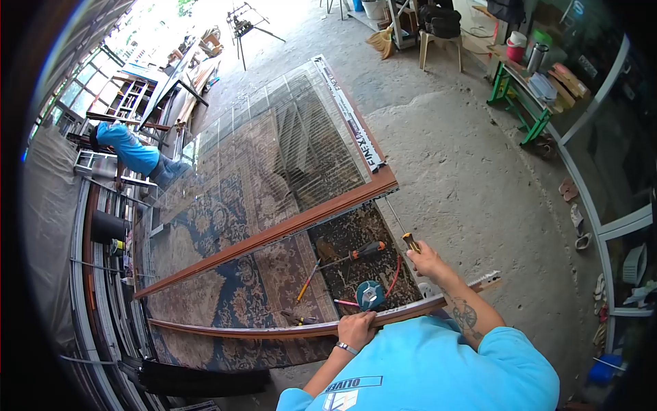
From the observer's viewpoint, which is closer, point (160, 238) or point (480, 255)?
point (160, 238)

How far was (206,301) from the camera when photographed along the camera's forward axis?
69.2cm

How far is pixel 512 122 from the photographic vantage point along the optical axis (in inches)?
49.46

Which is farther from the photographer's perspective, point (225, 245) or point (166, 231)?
point (166, 231)

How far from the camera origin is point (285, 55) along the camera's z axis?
2401mm

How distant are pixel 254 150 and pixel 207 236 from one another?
1.463ft

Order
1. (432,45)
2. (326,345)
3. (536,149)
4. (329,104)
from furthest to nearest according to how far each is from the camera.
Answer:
(432,45) → (536,149) → (329,104) → (326,345)

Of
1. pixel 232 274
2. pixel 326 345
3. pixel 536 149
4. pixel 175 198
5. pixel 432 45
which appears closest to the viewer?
pixel 326 345

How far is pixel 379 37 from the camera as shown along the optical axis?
1.826 meters

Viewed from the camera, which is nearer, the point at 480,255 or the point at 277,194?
the point at 277,194

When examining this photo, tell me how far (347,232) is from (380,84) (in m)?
1.627

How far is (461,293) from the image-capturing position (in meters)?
0.363

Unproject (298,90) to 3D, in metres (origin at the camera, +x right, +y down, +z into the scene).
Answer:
(-0.230, -0.524, 0.875)

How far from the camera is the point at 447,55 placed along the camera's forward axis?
5.454 feet

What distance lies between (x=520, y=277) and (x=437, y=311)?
1.070m

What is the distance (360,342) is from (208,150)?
3.820 ft

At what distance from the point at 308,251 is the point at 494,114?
5.703 ft

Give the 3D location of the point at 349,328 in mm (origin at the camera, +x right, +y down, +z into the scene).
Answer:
(3, 292, 426)

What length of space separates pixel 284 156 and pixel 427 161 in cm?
105.1

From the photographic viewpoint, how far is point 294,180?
2.364 feet

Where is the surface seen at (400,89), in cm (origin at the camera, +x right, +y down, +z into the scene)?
(47.1, -101.2, 166.5)

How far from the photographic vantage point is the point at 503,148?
1252 mm

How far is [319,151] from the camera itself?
748mm
